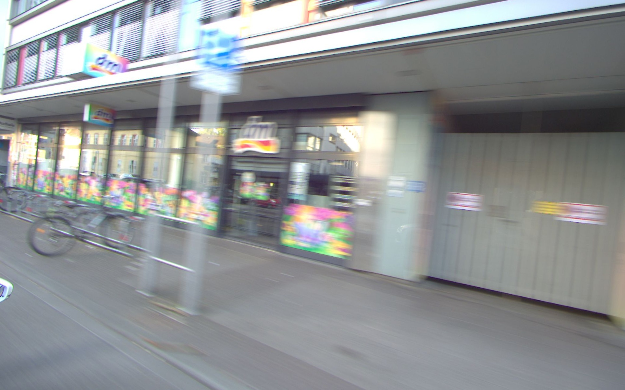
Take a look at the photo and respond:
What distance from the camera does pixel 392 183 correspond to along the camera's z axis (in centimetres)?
607

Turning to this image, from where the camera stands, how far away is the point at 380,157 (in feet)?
20.3

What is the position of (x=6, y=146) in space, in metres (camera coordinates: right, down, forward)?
(-17.70, -3.16, 18.53)

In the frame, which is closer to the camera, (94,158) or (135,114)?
(135,114)

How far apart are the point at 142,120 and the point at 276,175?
61.4ft

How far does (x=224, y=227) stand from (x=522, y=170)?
24.7 feet

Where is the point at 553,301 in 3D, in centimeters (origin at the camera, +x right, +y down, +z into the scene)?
(403, 159, 540)

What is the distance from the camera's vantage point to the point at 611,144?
5.12m

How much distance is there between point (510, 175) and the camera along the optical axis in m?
5.79

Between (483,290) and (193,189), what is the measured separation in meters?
8.04

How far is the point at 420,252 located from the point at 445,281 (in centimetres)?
135

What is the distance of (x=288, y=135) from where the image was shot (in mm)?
8867

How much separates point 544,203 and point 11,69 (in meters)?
23.6

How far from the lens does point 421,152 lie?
5840 millimetres

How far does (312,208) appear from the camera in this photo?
710 cm

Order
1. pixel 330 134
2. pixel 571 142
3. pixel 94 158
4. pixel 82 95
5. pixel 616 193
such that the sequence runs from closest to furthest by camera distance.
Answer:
pixel 616 193
pixel 571 142
pixel 330 134
pixel 82 95
pixel 94 158

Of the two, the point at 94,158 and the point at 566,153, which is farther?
the point at 94,158

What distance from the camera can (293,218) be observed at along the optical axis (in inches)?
284

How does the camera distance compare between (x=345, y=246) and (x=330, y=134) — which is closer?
(x=345, y=246)

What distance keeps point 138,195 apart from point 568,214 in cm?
1109

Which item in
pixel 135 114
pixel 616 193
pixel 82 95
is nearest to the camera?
pixel 616 193

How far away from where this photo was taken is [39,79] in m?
14.7

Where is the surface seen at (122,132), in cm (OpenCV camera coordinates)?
(-732, -263, 1231)
